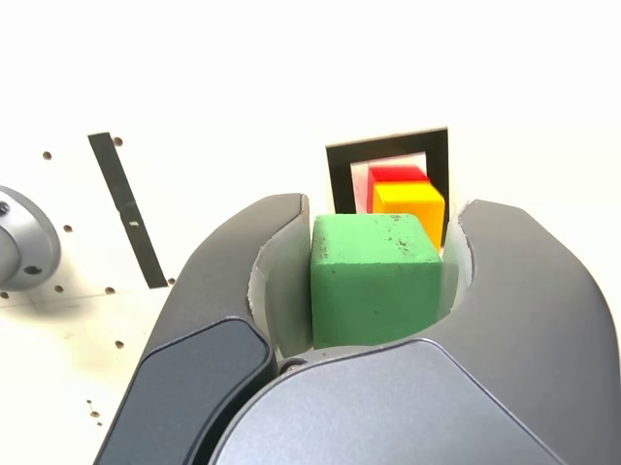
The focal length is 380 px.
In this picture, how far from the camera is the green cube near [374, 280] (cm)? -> 10.9 centimetres
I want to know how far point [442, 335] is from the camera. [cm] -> 6.2 centimetres
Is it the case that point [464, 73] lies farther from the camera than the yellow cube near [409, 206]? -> yes
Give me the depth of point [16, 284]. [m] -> 0.345 metres
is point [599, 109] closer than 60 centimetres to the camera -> yes
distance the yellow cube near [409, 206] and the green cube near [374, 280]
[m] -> 0.144 metres
